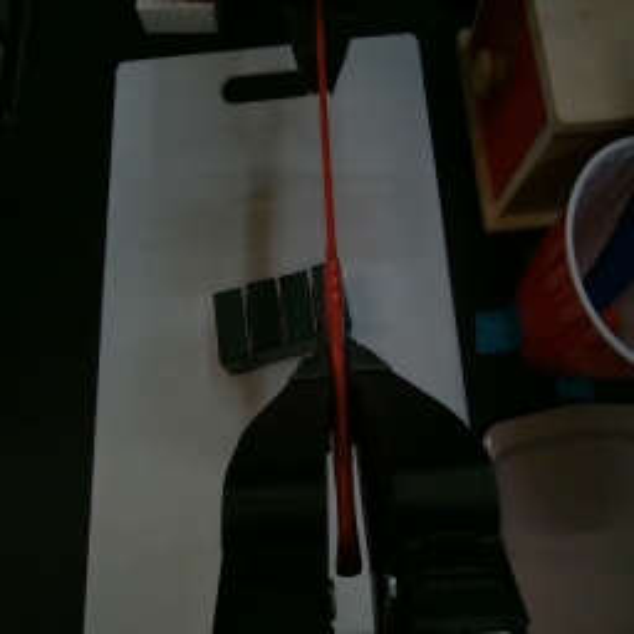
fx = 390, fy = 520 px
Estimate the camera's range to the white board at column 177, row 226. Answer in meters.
0.325 m
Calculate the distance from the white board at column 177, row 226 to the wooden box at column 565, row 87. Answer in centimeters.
28.5 cm
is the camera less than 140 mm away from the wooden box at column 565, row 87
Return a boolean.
false
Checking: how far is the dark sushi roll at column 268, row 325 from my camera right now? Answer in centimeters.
26.6 cm
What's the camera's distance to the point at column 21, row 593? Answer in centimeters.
26.9 cm
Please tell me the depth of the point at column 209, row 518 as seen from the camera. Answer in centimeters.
27.3 cm
